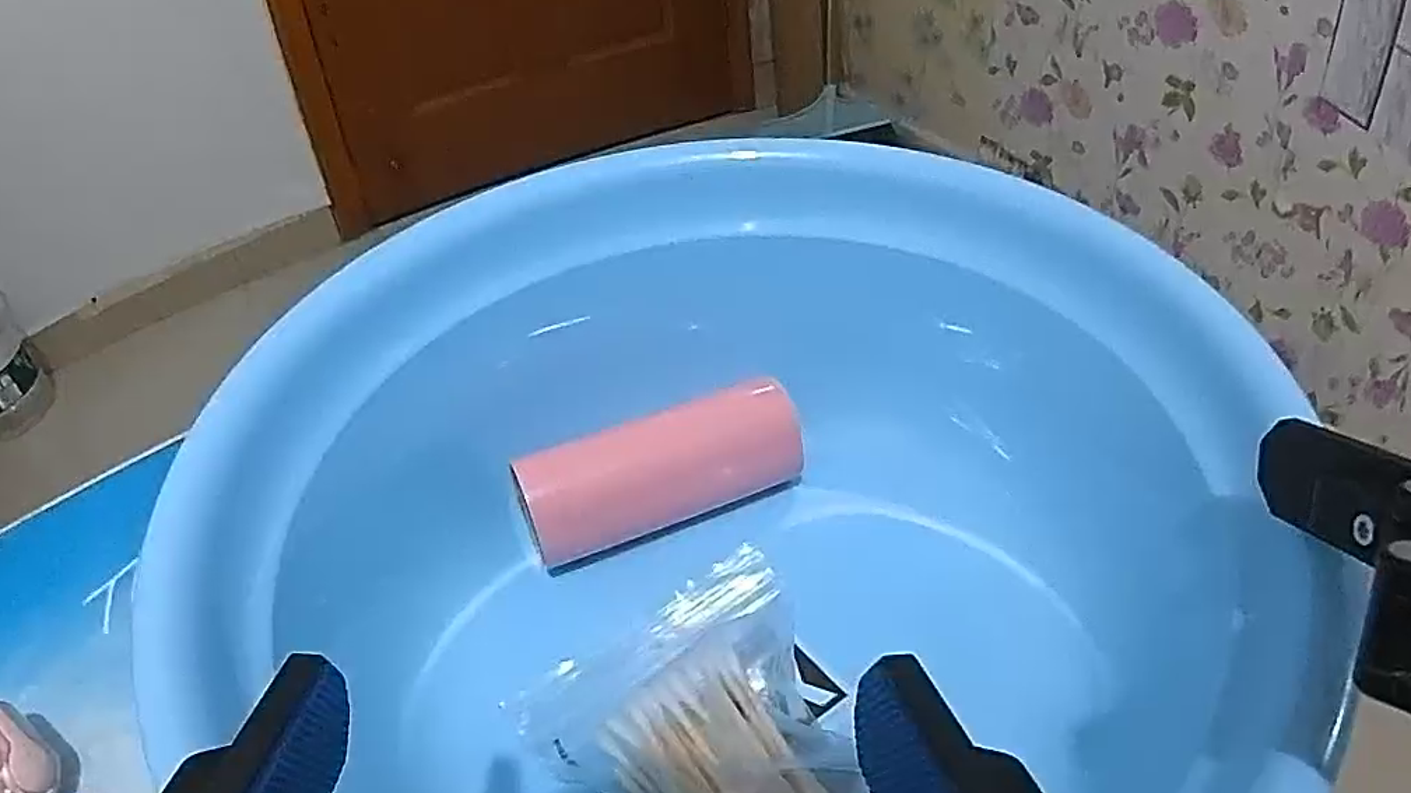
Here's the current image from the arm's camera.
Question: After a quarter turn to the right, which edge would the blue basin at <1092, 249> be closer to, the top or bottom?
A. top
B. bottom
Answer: B.

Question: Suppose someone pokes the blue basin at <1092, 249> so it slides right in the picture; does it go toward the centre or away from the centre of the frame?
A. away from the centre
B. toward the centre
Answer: A.

